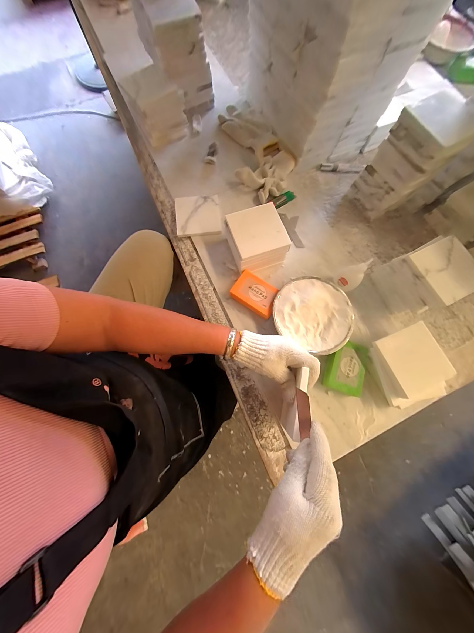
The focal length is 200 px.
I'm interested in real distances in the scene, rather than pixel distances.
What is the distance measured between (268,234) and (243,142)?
1.126 ft

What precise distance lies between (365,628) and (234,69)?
7.420ft

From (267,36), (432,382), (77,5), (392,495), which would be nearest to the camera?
(432,382)

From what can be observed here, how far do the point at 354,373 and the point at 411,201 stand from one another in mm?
451

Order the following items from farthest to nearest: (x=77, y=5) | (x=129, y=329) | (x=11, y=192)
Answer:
1. (x=11, y=192)
2. (x=77, y=5)
3. (x=129, y=329)

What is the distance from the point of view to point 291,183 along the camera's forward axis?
1.646 feet

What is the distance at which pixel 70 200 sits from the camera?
1473 millimetres

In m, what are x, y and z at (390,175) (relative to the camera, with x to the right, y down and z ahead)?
(0.311, -0.285, 0.413)

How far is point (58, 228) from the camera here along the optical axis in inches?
54.32

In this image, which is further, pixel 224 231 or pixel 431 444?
pixel 431 444

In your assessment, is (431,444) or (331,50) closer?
(331,50)

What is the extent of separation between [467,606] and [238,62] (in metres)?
2.36

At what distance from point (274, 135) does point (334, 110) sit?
0.17m

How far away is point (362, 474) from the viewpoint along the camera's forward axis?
1.09m

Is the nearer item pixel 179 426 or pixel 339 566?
pixel 179 426

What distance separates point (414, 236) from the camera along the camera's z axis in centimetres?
49.4

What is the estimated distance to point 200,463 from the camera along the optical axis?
108.4 cm

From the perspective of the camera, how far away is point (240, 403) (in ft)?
1.29

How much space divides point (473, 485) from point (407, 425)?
1.059 ft

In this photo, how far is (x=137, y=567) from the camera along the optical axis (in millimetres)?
1013

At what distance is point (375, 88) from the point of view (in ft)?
1.34

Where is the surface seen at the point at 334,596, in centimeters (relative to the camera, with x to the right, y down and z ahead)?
(48.4, 139.6, 101.6)

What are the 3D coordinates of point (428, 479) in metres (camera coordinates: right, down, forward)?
(1.021, 0.869, 1.085)
